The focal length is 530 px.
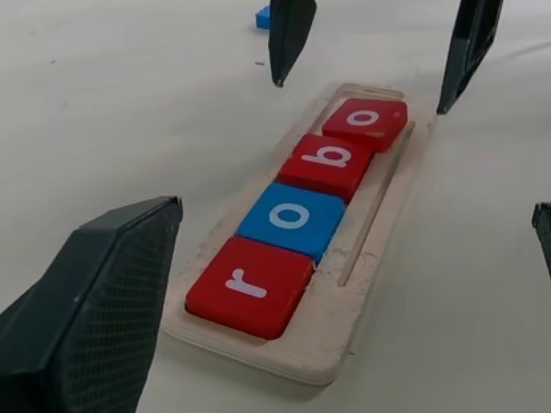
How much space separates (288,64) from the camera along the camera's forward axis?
255 millimetres

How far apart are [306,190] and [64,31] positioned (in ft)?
0.826

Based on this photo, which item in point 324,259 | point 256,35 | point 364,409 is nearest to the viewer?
point 364,409

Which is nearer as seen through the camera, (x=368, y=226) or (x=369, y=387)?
(x=369, y=387)

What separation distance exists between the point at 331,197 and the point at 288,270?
3.9cm

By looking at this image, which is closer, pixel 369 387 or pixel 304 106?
pixel 369 387

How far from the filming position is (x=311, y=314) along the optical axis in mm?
151

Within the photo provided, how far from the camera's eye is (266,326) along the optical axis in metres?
0.145

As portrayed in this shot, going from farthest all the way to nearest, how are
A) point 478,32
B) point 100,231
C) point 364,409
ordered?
point 478,32, point 364,409, point 100,231

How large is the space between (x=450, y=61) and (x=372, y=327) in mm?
121

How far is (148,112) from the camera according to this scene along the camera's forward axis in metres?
0.264

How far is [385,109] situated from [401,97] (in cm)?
1.7

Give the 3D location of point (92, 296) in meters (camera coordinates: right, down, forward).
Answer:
(-0.022, 0.011, 0.067)

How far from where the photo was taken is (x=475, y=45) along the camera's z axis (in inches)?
8.11

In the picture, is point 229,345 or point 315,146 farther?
point 315,146

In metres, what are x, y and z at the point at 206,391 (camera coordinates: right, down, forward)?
(-0.018, 0.050, 0.144)

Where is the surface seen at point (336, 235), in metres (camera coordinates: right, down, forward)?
(0.021, 0.010, 0.176)

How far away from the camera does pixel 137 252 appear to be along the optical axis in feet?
0.265

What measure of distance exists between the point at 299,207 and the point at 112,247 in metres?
0.113

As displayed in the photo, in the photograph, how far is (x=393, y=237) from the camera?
0.612 feet

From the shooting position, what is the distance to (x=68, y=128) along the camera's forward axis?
0.258 m

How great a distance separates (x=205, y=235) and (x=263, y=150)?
0.188ft

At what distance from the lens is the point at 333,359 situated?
0.140 metres
